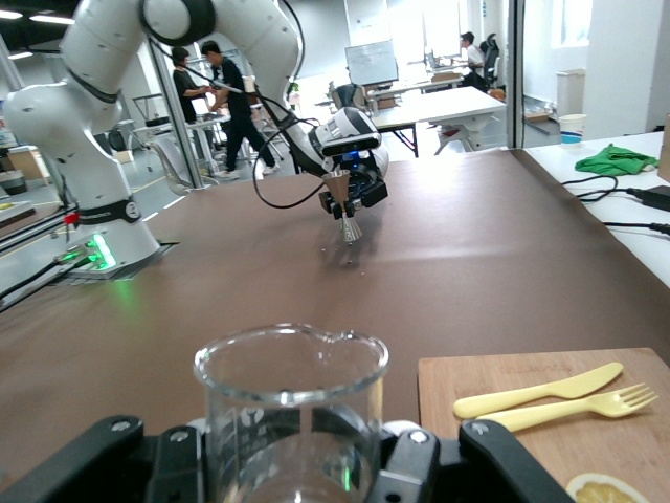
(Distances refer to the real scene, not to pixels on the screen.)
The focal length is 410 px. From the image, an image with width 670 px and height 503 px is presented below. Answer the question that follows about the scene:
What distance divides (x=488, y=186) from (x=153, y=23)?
2.660 feet

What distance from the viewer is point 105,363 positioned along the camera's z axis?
58.7cm

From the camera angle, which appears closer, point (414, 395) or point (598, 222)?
point (414, 395)

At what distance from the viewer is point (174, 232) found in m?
1.119

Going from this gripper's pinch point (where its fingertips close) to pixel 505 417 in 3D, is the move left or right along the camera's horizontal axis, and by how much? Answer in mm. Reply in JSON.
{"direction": "right", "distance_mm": 160}

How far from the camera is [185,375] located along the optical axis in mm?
531

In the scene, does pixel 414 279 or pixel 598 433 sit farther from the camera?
pixel 414 279

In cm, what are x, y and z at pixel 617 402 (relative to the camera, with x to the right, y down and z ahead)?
(24.8, 13.3, 35.6)

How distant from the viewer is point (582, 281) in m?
0.573

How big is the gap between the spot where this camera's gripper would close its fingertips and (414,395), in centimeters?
30.0

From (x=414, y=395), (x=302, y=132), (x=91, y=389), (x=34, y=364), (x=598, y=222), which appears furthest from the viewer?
(x=302, y=132)

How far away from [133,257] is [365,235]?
534mm

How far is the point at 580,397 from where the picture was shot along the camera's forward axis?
1.222 feet

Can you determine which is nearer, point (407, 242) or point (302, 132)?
point (407, 242)

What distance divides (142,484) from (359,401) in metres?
0.059

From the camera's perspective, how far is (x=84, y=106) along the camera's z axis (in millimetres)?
795

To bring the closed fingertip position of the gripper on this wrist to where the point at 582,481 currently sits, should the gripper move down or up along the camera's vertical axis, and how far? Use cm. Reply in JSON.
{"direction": "down", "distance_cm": 11.1}

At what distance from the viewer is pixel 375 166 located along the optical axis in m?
0.830

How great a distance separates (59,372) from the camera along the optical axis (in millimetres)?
588

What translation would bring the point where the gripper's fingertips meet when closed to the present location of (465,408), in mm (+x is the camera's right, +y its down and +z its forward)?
(131, 85, 214)

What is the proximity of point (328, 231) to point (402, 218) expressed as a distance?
0.560 ft

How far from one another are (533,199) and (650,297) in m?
0.414

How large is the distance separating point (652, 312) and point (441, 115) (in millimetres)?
2131

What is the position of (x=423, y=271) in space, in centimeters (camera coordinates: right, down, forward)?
(14.3, 3.1, 67.7)

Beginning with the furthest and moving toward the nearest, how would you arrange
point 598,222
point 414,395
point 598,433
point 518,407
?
point 598,222 > point 414,395 > point 518,407 > point 598,433

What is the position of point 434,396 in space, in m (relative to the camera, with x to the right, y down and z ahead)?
(0.097, 0.143, 0.404)

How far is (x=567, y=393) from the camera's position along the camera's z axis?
37.6 centimetres
